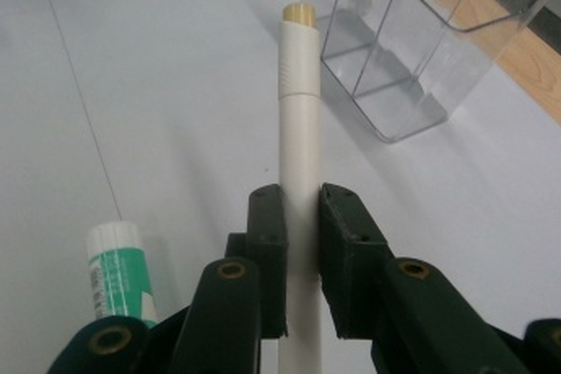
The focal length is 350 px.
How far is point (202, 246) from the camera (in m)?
0.188
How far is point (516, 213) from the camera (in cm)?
21.5
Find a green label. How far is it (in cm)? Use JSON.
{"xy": [119, 280], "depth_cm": 15.2}
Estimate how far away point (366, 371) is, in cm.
16.5
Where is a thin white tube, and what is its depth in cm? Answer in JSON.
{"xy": [300, 36], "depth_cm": 9.2}
